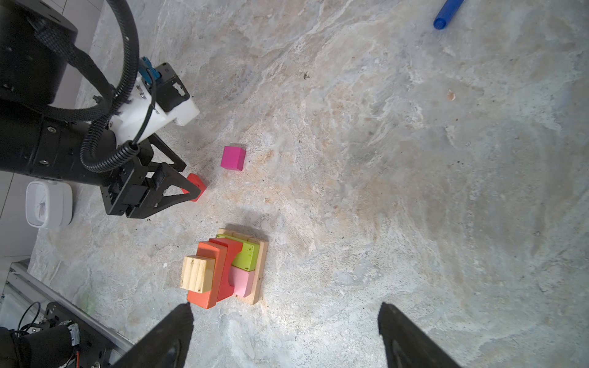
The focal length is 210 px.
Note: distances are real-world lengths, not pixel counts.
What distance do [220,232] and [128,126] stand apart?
15.6cm

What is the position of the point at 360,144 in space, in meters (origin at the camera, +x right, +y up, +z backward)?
(0.095, 0.063, -0.255)

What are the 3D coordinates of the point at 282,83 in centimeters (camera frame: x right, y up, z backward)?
(-0.2, 16.0, -30.7)

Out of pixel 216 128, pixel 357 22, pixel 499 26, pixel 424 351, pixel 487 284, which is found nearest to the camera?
pixel 424 351

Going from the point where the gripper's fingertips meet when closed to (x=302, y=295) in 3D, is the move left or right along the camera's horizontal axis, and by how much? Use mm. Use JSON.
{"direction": "right", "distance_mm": 24}

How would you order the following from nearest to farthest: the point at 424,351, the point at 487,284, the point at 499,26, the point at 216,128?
the point at 424,351 < the point at 487,284 < the point at 499,26 < the point at 216,128

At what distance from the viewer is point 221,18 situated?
371 millimetres

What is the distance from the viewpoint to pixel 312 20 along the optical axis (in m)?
0.304

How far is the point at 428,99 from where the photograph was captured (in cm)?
23.6

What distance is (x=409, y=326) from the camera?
0.244ft

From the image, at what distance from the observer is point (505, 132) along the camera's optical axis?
0.207 metres

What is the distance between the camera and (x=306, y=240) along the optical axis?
0.861 feet

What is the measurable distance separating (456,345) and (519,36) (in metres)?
0.299

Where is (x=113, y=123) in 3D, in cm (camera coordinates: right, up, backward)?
(-16.9, 7.1, -20.5)

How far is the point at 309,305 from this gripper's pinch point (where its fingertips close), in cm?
17.4

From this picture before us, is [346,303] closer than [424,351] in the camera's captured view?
No

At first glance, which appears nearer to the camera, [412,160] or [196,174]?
[412,160]

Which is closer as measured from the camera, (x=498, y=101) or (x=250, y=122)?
(x=498, y=101)

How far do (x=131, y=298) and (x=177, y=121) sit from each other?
1.010 feet

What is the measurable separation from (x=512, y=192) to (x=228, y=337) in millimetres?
359

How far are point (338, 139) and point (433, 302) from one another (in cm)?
19.6

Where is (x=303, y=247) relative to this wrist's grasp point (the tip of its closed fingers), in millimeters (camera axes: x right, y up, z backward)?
(26, -8, -168)

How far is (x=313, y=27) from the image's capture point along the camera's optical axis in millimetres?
302

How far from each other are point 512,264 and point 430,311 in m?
0.083

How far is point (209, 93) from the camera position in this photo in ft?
1.171

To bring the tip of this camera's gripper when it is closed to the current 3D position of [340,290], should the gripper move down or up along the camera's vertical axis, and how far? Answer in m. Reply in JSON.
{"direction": "down", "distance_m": 0.050}

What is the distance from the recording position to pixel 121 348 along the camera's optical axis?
0.345 m
